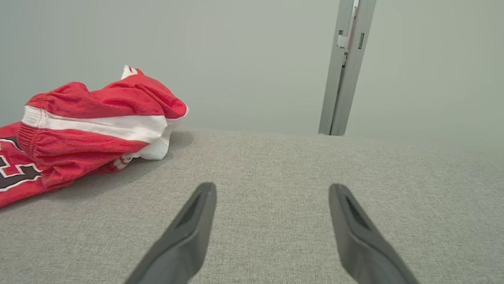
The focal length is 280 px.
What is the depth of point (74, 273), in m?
0.212
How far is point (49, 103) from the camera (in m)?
0.261
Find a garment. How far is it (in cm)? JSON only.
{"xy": [83, 131], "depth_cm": 26.9}
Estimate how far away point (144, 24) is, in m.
0.638
